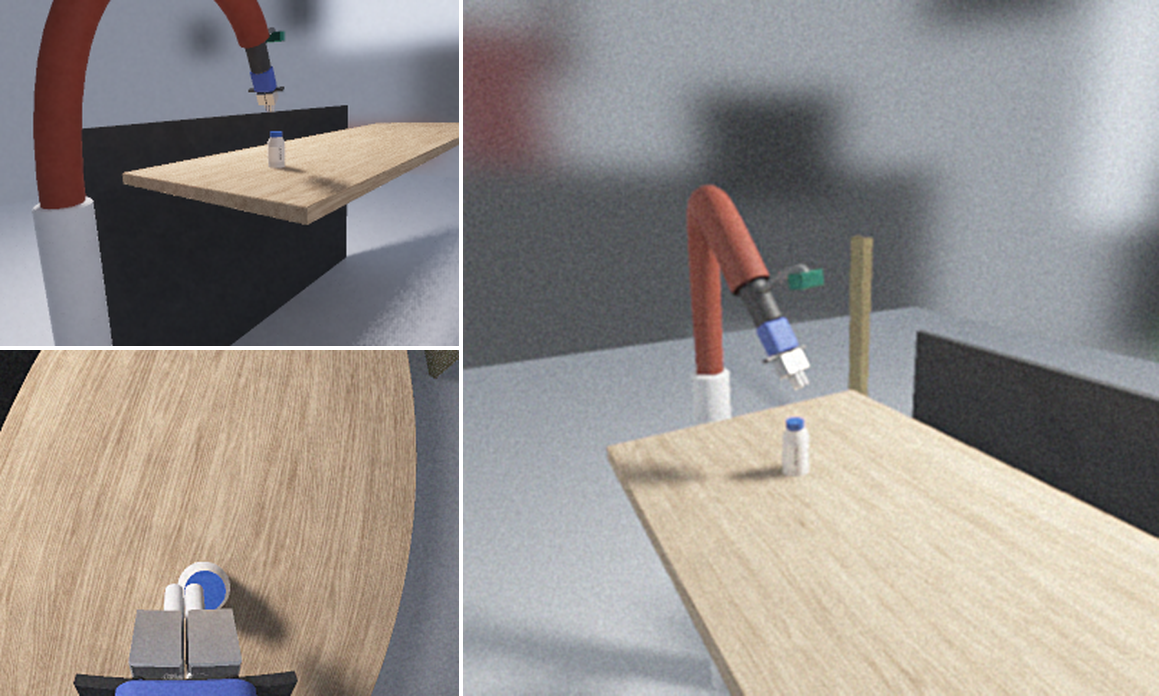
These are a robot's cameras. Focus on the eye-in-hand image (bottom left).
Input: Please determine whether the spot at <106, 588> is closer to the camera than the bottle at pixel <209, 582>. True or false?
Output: False
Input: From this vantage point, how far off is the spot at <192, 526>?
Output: ~30.1 cm
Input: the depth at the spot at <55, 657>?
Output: ~26.4 cm
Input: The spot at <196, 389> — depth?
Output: ~32.2 cm
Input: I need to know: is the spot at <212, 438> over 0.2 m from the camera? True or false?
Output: True
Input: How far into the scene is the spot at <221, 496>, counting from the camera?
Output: ~30.8 cm
